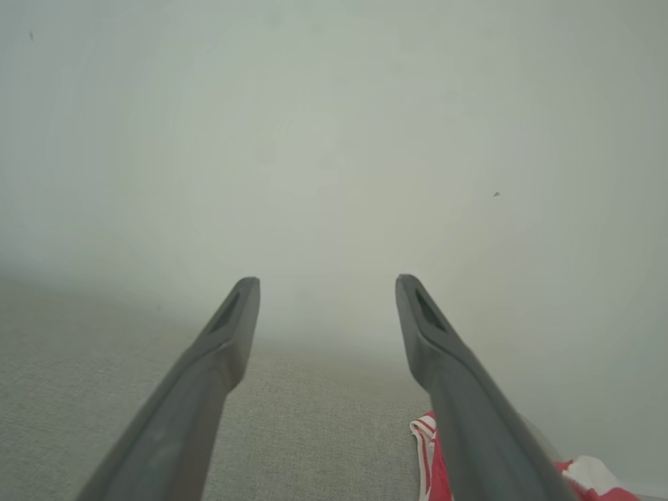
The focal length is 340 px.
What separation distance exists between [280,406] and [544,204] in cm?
39.2

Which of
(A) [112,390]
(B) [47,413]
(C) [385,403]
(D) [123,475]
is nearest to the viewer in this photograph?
(D) [123,475]

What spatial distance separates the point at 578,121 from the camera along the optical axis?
39.7cm

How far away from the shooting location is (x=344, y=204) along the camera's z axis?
448mm

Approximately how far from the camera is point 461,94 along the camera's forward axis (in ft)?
1.306

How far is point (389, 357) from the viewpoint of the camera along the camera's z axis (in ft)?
1.719

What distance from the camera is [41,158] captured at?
17.75 inches

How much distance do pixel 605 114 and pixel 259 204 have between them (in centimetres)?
42.6

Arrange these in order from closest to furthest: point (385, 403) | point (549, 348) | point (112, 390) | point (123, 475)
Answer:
point (123, 475), point (112, 390), point (385, 403), point (549, 348)

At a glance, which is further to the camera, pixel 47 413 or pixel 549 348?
pixel 549 348

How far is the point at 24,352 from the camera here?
0.891 ft

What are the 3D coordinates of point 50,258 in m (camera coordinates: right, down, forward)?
(-0.419, 0.012, 0.502)

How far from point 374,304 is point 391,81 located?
0.285 meters

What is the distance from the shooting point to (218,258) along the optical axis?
48.6cm

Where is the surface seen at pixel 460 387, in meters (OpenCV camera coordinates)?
(0.026, 0.029, 0.069)

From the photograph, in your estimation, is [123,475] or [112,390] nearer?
[123,475]

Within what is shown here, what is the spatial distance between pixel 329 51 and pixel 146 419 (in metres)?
0.417

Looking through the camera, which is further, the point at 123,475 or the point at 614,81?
the point at 614,81

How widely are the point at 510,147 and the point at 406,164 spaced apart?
123 millimetres

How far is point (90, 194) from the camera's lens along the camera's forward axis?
0.465 metres

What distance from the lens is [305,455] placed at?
10.34 inches

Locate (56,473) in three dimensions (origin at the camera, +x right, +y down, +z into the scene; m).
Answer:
(-0.174, 0.140, 0.200)

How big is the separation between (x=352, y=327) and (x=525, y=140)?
33.1cm
